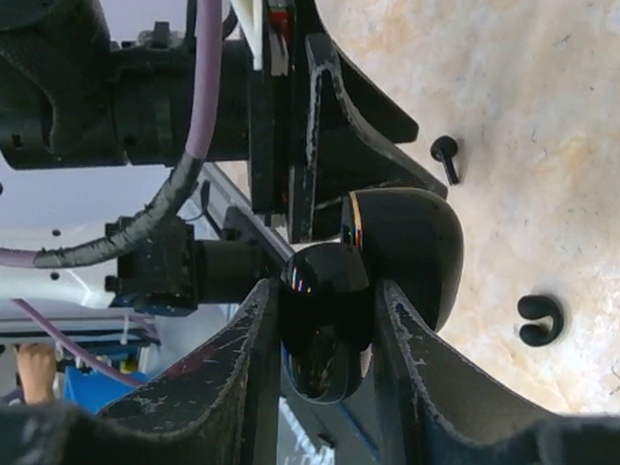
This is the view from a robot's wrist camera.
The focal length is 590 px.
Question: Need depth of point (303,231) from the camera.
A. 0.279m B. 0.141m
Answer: A. 0.279m

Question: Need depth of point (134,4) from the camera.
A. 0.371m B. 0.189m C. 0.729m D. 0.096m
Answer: C. 0.729m

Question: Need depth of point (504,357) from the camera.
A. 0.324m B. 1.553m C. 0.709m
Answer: A. 0.324m

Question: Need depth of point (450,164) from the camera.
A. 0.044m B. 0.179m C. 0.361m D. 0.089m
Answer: C. 0.361m

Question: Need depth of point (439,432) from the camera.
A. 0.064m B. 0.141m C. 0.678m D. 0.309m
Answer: A. 0.064m

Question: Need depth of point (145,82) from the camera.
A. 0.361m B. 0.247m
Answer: B. 0.247m

